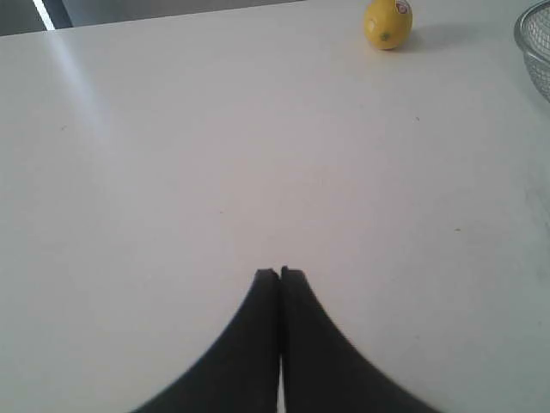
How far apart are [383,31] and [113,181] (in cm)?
33.0

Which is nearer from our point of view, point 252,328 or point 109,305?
point 252,328

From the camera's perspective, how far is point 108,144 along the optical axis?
0.43m

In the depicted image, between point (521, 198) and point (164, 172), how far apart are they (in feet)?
0.94

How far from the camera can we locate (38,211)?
14.01 inches

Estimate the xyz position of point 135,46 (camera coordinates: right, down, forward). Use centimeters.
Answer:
(-20.4, -20.8, 63.0)

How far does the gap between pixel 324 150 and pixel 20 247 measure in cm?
25.7

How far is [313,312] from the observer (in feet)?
0.30

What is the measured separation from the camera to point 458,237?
0.950 feet

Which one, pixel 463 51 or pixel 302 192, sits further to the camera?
pixel 463 51

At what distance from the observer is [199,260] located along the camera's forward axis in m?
0.30

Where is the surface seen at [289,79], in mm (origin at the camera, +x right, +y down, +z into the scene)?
(18, -125, 493)

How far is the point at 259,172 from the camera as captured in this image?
36.6cm

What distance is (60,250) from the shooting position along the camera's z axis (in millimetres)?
318

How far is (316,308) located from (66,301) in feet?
0.80

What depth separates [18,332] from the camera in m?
0.27

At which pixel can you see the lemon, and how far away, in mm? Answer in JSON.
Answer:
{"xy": [387, 23], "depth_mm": 469}
